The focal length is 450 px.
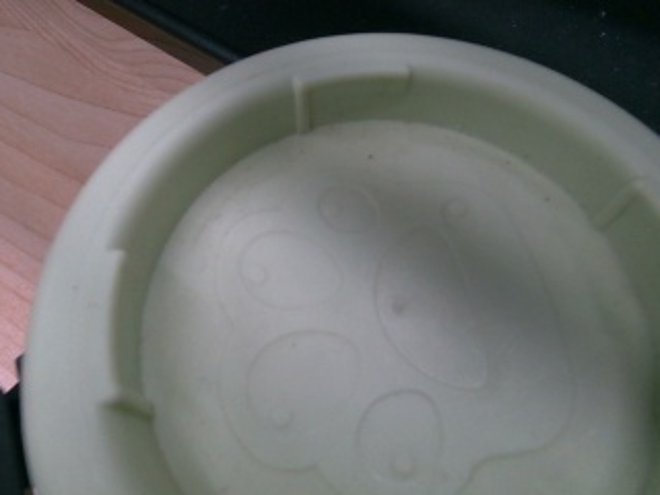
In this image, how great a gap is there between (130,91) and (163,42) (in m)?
0.023

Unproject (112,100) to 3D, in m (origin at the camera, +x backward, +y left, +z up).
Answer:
(-0.160, 0.079, 0.054)

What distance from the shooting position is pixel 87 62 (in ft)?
0.556

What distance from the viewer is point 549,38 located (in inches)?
6.23

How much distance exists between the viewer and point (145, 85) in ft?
0.537

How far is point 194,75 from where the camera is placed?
0.548 feet

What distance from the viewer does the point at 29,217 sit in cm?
13.6

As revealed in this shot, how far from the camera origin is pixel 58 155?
0.485 feet

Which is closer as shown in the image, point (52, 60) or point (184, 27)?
point (184, 27)

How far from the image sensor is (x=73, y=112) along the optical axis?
0.157 m

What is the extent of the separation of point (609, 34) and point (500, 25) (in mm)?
38

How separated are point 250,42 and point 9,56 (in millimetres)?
100

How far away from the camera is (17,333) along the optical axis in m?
0.119

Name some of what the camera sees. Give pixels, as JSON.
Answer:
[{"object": "pale green round lid", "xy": [380, 300]}]

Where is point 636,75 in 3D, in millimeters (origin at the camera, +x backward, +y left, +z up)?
(-149, -101, 57)

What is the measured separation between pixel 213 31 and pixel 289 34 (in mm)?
26
